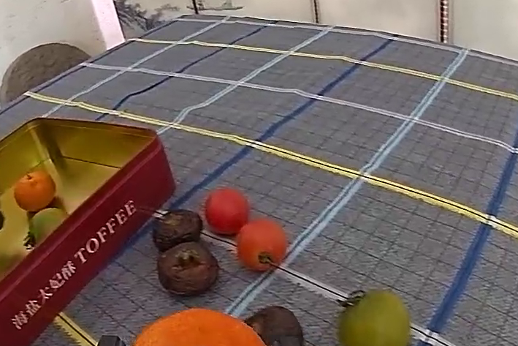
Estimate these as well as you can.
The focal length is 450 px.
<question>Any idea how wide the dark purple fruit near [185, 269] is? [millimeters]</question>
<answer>Somewhere near 37 millimeters.</answer>
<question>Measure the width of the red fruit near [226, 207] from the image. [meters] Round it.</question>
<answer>Maybe 0.03 meters.</answer>
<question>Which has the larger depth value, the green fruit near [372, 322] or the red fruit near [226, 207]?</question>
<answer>The red fruit is deeper.</answer>
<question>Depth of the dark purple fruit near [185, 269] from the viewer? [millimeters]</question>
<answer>267 millimeters.</answer>
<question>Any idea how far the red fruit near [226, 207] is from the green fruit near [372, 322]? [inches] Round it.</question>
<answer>About 5 inches, straight-line.</answer>
